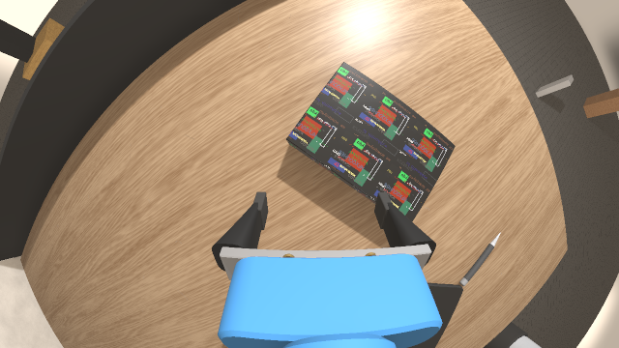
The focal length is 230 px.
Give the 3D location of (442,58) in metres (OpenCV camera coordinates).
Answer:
(0.185, -0.161, 0.251)

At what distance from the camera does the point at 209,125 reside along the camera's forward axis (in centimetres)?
25.2

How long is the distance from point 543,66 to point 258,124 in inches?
90.38

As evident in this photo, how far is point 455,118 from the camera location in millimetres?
250

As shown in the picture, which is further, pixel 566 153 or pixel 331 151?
pixel 566 153

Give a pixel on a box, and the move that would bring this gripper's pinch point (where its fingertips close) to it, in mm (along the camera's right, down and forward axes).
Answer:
(372, 141), offset (54, -49, 76)

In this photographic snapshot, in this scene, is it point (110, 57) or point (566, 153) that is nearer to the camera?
point (110, 57)

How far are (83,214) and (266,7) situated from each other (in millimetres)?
448

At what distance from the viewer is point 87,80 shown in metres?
0.196

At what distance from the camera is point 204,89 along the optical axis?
0.831 ft

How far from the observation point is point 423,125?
8.48 inches

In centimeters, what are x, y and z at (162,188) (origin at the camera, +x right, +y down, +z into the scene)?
(-18.8, 1.8, 25.1)

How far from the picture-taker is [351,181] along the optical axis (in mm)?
215

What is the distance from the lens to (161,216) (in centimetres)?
25.1

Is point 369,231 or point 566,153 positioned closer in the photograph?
point 369,231

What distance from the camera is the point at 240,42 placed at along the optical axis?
0.254 metres

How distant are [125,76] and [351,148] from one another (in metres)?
0.354

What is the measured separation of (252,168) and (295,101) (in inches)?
3.58

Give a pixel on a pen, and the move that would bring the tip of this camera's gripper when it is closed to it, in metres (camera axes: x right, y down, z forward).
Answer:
(479, 262), offset (0.226, 0.104, 0.098)
